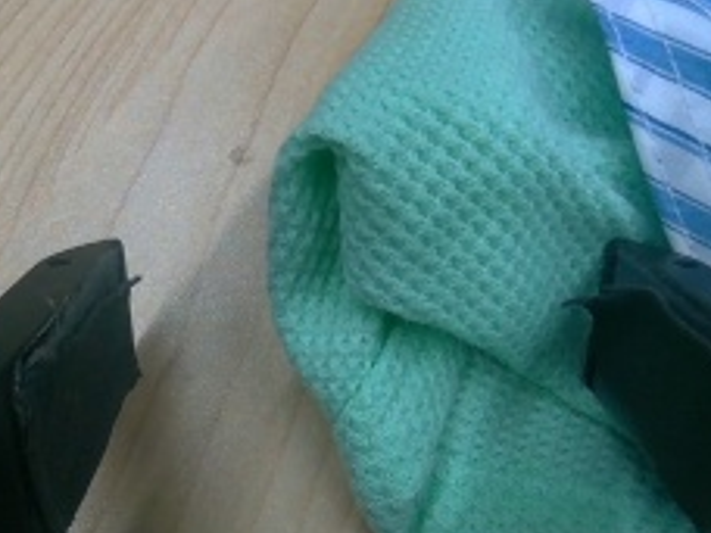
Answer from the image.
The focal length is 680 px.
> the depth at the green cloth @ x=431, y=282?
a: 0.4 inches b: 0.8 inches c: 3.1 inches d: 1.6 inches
c
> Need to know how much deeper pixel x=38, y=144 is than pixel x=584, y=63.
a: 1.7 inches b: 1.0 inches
b
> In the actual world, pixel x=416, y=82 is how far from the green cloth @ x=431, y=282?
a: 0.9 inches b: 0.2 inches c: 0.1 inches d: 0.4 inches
a
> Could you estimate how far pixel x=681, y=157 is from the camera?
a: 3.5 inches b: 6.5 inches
a
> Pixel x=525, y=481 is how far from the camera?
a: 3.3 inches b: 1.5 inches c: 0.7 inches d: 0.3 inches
a
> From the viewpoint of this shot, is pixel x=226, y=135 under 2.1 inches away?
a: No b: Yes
a
